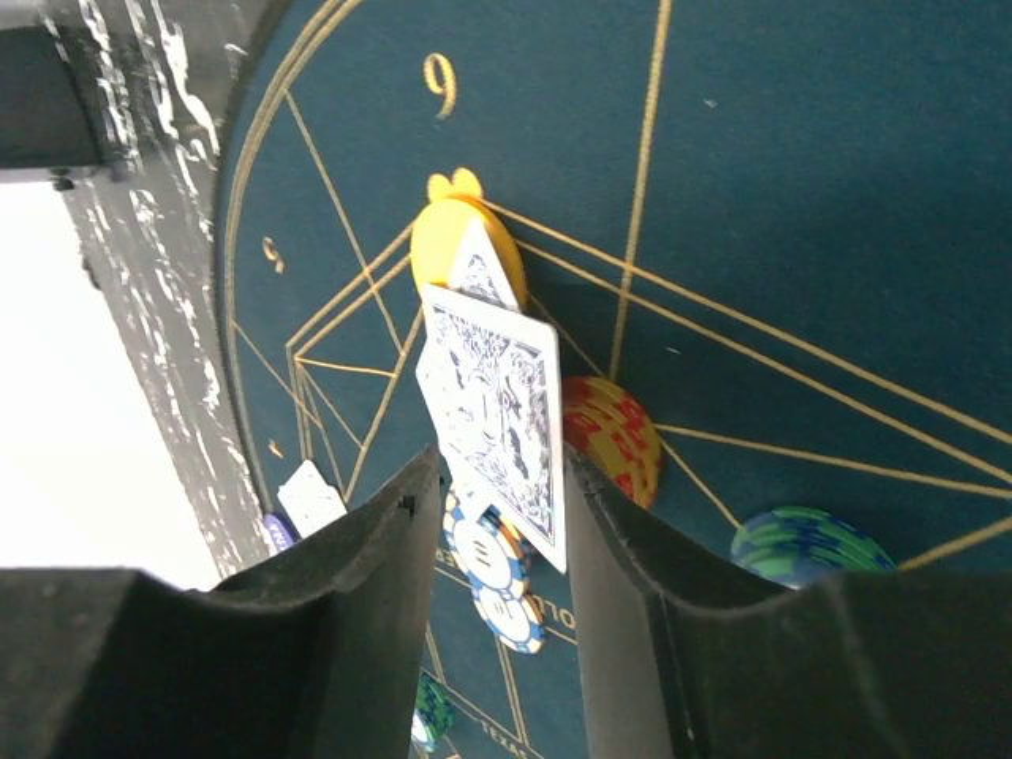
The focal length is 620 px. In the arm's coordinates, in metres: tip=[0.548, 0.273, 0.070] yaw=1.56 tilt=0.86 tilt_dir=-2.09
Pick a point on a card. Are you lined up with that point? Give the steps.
Card: pixel (500, 441)
Spot straight below the gripper: (533, 449)
Offset right in the image ≈ -0.017 m
Offset up in the image ≈ -0.007 m
Image right, in the arm's axes = (cos(yaw), sin(yaw)) = (cos(1.56), sin(1.56)) = (0.011, 1.000)
Image up, in the arm's axes = (-sin(yaw), cos(yaw)) = (-1.000, 0.011)
Move = offset right × image right + offset up × image up = -0.017 × (0.011, 1.000) + (-0.007) × (-1.000, 0.011) = (0.007, -0.017) m
Goal = tip + move = (0.548, 0.273) + (0.007, -0.017) = (0.555, 0.256) m
Length of the move = √(0.007² + (-0.017)²) = 0.018 m
Lined up (within 0.02 m)? 0.018 < 0.02, so yes
